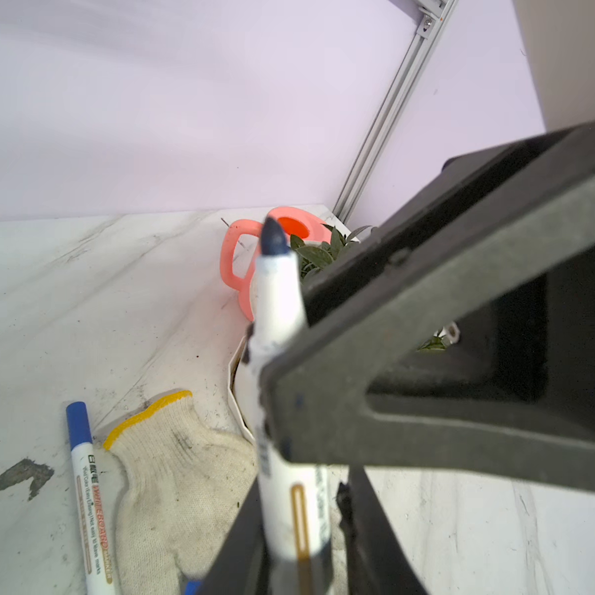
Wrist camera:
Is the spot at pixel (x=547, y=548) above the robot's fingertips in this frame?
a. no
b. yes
a. no
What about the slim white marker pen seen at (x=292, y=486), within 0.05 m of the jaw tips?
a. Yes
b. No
a. Yes
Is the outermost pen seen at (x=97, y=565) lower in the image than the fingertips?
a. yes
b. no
a. yes
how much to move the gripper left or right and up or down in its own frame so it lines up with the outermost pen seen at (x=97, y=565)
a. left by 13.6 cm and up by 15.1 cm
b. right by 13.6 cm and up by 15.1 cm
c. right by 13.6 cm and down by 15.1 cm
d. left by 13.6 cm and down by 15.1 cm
d. left by 13.6 cm and down by 15.1 cm
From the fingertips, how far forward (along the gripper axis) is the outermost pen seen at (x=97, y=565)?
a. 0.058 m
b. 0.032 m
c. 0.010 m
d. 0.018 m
a. 0.058 m
